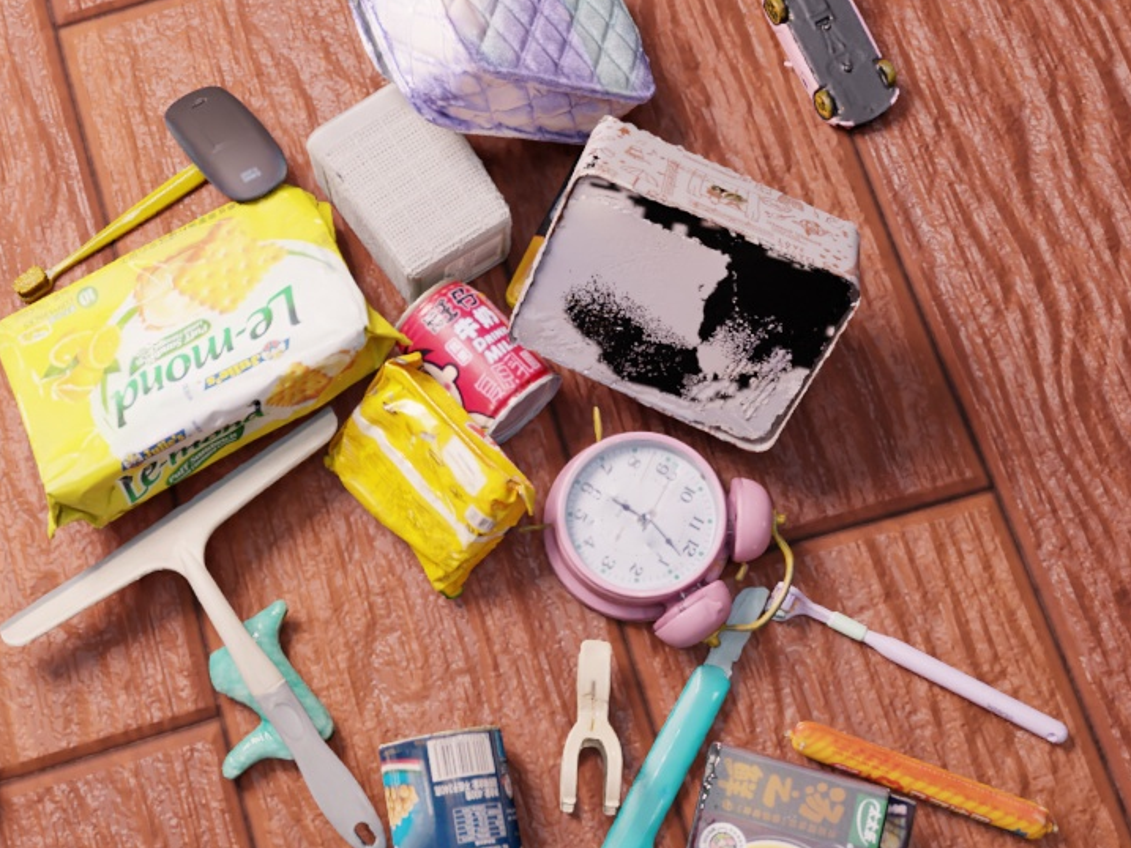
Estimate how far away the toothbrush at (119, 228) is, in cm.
97.7
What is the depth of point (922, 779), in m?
0.845
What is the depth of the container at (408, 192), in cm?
92.9
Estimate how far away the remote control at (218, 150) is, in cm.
95.3
